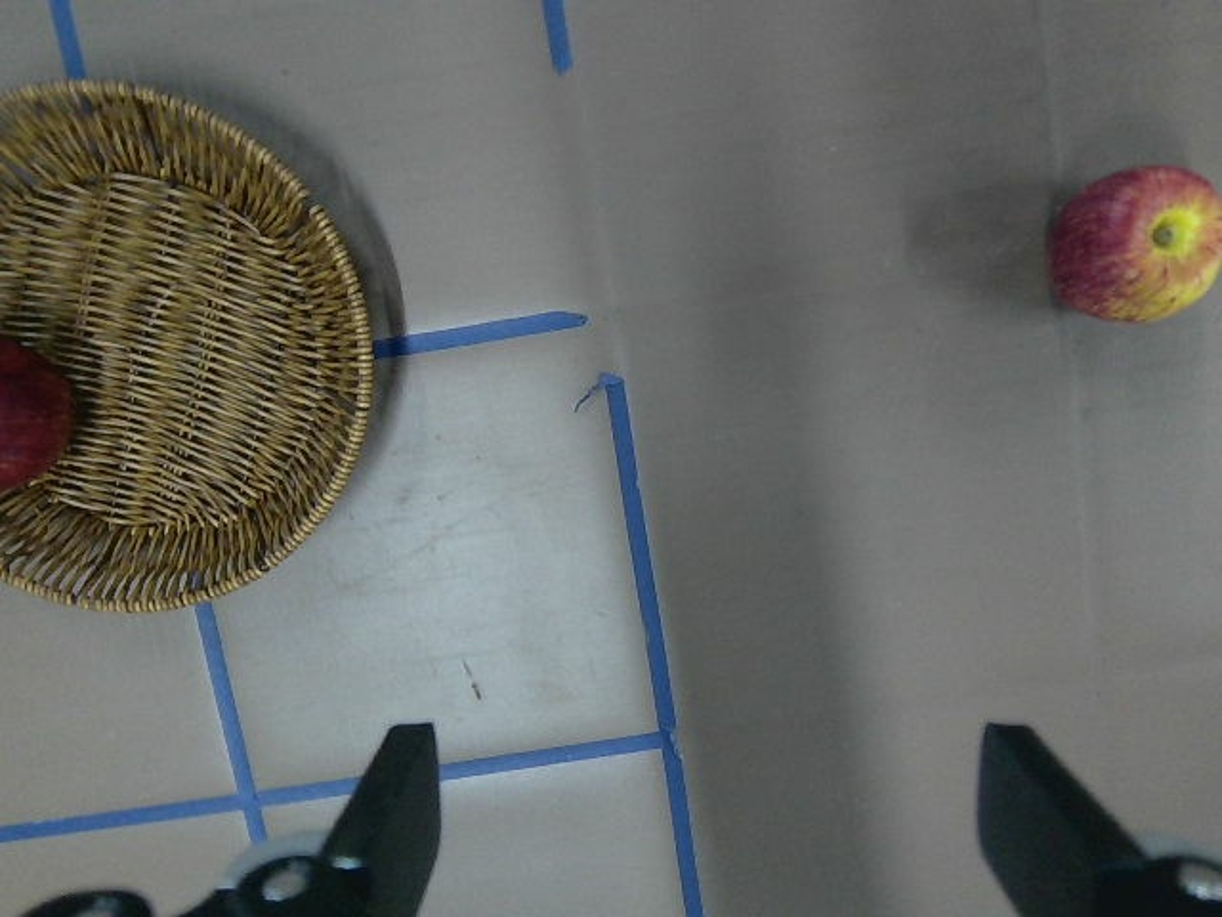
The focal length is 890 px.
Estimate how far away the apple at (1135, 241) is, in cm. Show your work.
Real size ≈ 6.8 cm
Opposite edges: (1135, 169), (1135, 321)
Size in the image = 321 - 169 = 152 px
Depth = focal length * real size / size in the image = 890 * 6.8 / 152 = 39.8 cm
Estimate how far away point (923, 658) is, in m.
0.487
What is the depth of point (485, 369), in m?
0.461
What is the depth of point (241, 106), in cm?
43.9
